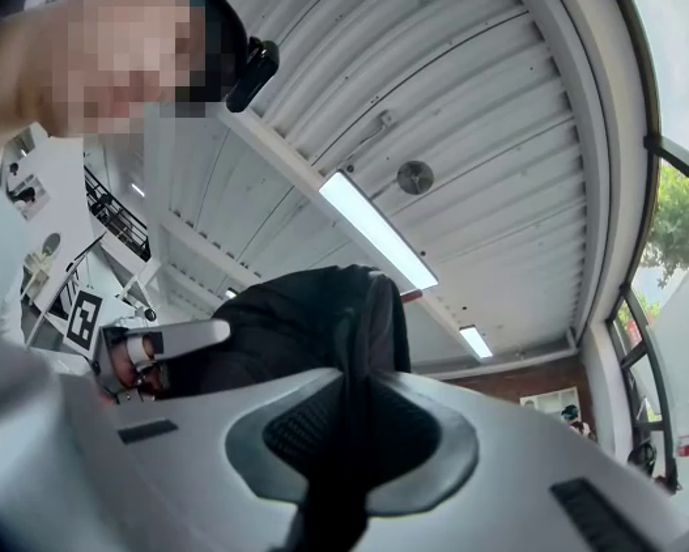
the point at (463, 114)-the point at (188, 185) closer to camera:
The point at (463, 114)
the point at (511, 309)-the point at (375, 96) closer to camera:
The point at (375, 96)
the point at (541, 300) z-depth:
1.87 m
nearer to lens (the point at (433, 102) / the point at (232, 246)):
The point at (433, 102)
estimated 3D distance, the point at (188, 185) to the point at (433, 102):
2.55 m
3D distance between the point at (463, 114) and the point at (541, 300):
2.49 m
